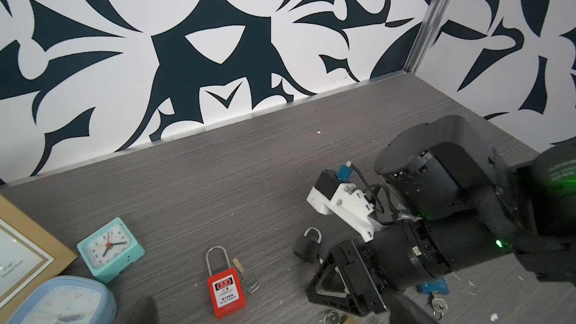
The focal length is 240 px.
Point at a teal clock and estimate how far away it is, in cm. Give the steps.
Location: (110, 248)
Edges: (95, 231), (123, 268)
Span in the image = sqrt((123 - 95)^2 + (268 - 231)^2) = 46 px
Actual span ≈ 6.5 cm
Depth = focal length * actual span / span in the image = 240 * 6.5 / 46 = 33.9 cm
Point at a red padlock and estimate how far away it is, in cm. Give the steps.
Location: (224, 283)
Edges: (208, 285), (238, 276)
Span in the image = sqrt((238 - 208)^2 + (285 - 276)^2) = 31 px
Actual span ≈ 3.9 cm
Depth = focal length * actual span / span in the image = 240 * 3.9 / 31 = 30.2 cm
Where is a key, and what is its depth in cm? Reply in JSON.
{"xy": [439, 305], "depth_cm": 31.4}
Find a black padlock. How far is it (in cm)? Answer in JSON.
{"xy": [306, 248], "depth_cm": 35.2}
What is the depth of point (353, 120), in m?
0.569
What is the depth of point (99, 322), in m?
0.268
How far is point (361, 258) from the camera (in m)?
0.232
